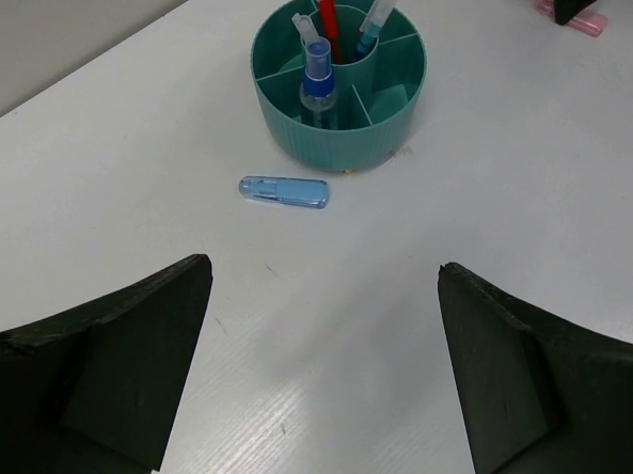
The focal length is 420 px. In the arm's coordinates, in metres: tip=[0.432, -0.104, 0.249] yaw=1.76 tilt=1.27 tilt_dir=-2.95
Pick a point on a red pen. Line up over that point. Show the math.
Red pen: pixel (326, 17)
Spot straight below the gripper: (329, 342)
Offset right in the picture ≈ -0.006 m
Offset up in the picture ≈ 0.238 m
Picture right, in the arm's axes = (cos(yaw), sin(yaw)) = (cos(1.76), sin(1.76)) = (-0.188, 0.982)
Picture up, in the arm's axes = (-sin(yaw), cos(yaw)) = (-0.982, -0.188)
Move = offset right × picture right + offset up × picture up = -0.006 × (-0.188, 0.982) + 0.238 × (-0.982, -0.188) = (-0.233, -0.051) m
Target = tip + move = (0.432, -0.104) + (-0.233, -0.051) = (0.199, -0.155) m
Distance to move = √((-0.233)² + (-0.051)²) = 0.239 m
Lined up before the move (within 0.02 m)? 0.239 ≥ 0.02, so no
